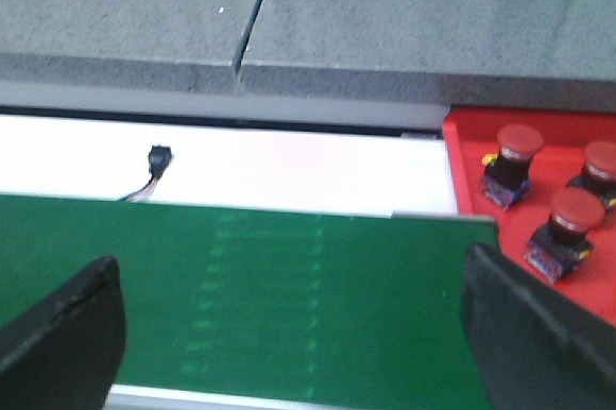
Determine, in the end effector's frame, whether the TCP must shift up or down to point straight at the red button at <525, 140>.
down

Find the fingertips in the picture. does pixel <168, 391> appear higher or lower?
lower

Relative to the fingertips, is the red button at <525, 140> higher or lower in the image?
higher

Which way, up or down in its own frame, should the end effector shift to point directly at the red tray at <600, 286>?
down

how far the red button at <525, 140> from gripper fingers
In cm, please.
38.8

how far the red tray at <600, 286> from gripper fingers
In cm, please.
40.7

